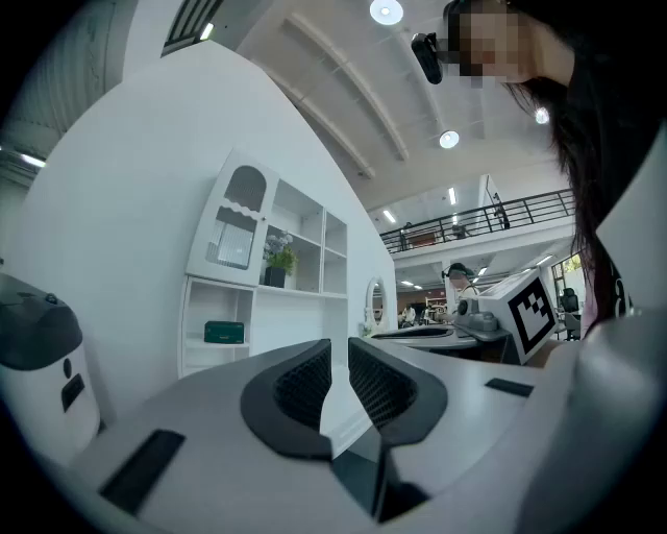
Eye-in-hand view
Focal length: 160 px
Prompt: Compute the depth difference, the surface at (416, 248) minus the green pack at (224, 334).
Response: approx. 3.59 metres

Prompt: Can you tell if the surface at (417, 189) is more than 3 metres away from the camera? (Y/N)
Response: Y

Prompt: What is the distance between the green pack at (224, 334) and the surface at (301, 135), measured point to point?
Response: approx. 1.97 metres

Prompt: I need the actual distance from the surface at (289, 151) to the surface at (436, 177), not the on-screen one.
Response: approx. 5.64 metres

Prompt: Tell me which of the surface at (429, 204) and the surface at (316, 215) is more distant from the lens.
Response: the surface at (429, 204)

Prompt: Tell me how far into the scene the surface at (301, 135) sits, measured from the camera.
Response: approx. 1.45 metres

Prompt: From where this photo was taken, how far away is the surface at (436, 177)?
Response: approx. 4.62 metres

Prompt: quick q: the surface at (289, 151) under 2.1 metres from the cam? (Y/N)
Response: Y

